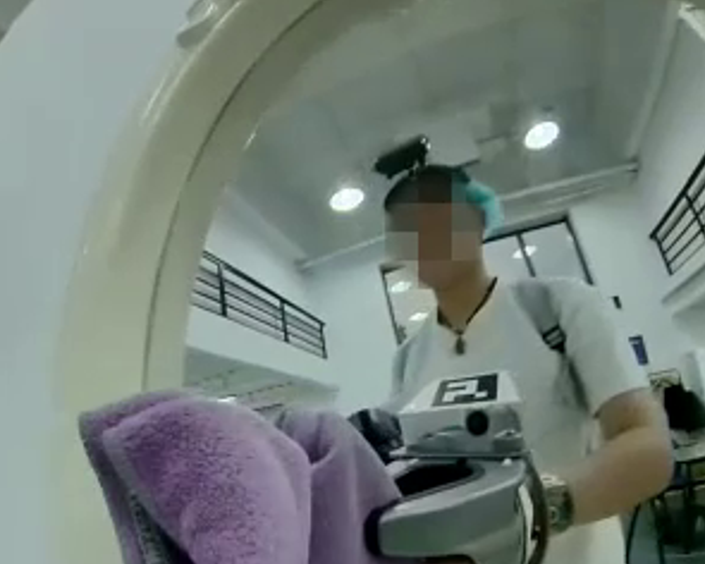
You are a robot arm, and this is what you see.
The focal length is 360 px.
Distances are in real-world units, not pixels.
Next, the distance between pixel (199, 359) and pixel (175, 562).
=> ~391.1 centimetres.
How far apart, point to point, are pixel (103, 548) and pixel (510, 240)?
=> ~690.2 centimetres.
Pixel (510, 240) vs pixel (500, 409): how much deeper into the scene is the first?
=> ~615.8 centimetres.
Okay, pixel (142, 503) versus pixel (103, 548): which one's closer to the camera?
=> Pixel (142, 503).
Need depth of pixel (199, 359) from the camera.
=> ~356.7 centimetres.
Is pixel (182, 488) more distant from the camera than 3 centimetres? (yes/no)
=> Yes.
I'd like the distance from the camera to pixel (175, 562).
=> ~6.1 centimetres.
